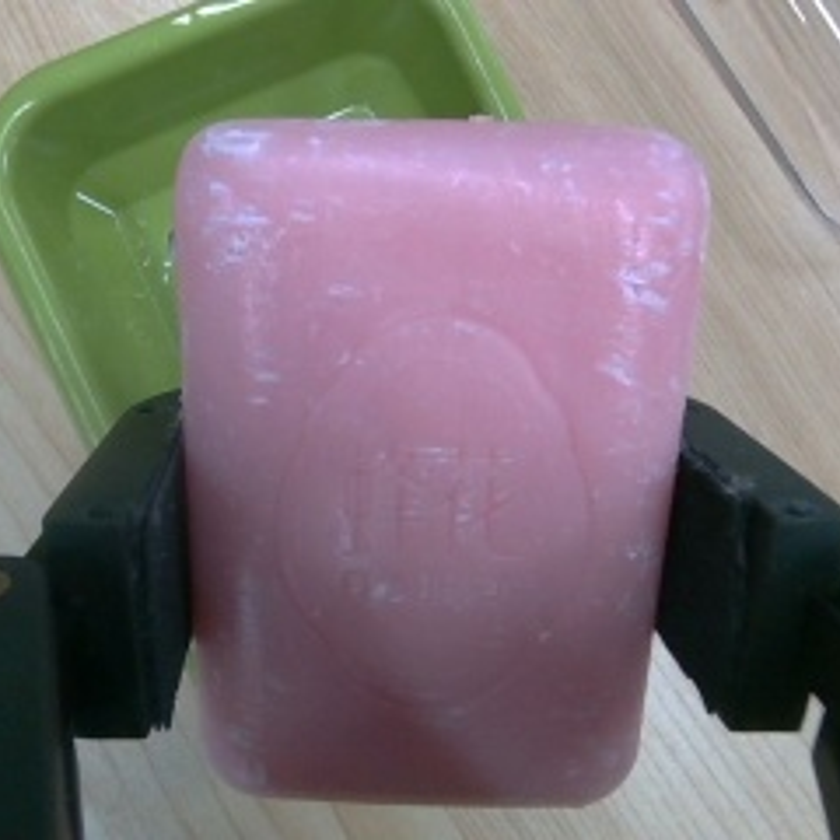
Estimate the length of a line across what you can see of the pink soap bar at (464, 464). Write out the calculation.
Real size ~ 4.9 cm
Edges: (186, 456), (672, 470)
Apparent size = sqrt((672 - 186)**2 + (470 - 456)**2) = 486 px
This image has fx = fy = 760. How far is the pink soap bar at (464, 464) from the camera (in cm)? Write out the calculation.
Distance from the camera = focal length * real size / apparent size = 760 * 4.9 / 486 = 7.7 cm
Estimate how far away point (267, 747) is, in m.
0.08
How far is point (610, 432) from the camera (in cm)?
7.3
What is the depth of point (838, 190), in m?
0.18
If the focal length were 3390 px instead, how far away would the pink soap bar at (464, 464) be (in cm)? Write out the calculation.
Distance from the camera = focal length * real size / apparent size = 3390 * 4.9 / 486 = 34.2 cm
